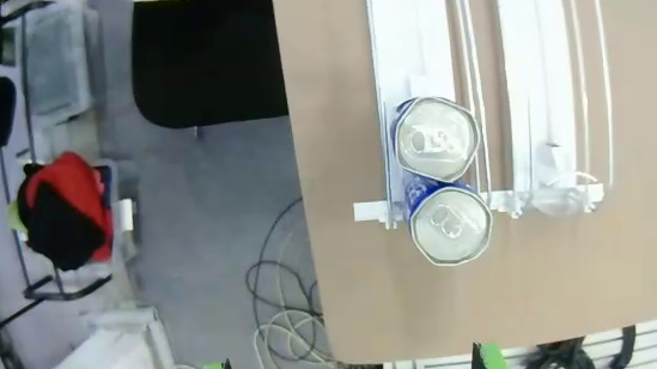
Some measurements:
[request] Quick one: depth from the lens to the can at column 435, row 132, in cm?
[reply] 24.7 cm
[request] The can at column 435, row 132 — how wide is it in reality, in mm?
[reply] 53 mm
